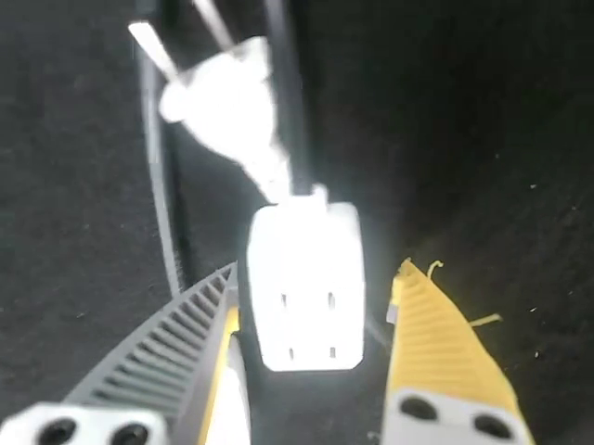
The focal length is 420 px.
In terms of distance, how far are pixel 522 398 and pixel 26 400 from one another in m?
0.193

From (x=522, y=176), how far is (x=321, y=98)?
2.46 inches

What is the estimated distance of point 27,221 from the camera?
0.112 m

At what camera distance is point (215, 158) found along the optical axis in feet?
0.354

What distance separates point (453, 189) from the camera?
0.392 feet

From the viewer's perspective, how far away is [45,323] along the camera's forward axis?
0.131m

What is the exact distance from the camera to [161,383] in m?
0.084

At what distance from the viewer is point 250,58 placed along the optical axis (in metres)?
0.095

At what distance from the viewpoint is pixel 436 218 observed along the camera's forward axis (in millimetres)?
124

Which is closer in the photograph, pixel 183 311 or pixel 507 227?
pixel 183 311

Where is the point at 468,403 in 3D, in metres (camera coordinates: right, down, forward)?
(0.033, 0.034, 0.077)

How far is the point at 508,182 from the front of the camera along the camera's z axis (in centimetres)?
11.9

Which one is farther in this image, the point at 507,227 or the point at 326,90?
the point at 507,227

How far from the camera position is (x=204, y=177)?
0.110 metres

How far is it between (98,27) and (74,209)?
46mm

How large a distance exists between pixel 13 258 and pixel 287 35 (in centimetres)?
9.5

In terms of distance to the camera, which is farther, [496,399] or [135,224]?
[135,224]

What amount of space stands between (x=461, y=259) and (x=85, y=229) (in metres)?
0.111

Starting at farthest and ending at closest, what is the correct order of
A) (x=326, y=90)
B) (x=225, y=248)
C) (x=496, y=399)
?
(x=225, y=248) > (x=326, y=90) > (x=496, y=399)

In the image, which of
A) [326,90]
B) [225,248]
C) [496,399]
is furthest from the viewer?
[225,248]

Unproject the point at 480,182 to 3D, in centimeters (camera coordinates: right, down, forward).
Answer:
(5.4, -1.0, 11.9)

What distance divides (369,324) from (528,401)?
88 millimetres

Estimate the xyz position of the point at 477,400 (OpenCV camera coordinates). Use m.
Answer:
(0.035, 0.034, 0.078)
